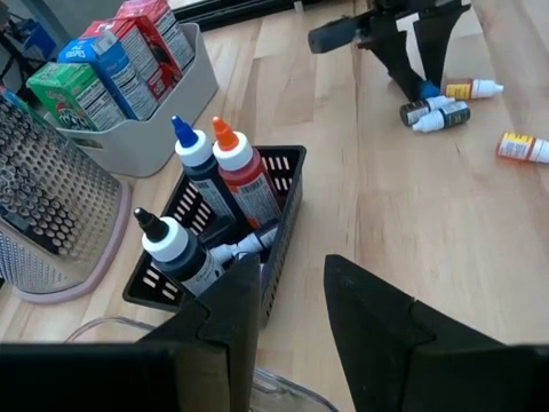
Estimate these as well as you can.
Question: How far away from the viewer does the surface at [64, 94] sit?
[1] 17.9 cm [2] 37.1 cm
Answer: 2

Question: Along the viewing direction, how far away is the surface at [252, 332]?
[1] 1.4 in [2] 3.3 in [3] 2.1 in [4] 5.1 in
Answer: 2

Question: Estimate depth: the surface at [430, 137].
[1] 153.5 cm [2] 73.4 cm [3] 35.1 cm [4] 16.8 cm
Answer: 3

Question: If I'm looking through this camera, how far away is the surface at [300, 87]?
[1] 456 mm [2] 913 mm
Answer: 1

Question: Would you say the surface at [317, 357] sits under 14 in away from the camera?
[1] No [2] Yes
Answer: 2

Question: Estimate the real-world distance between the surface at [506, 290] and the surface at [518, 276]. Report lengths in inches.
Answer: 0.5 in.

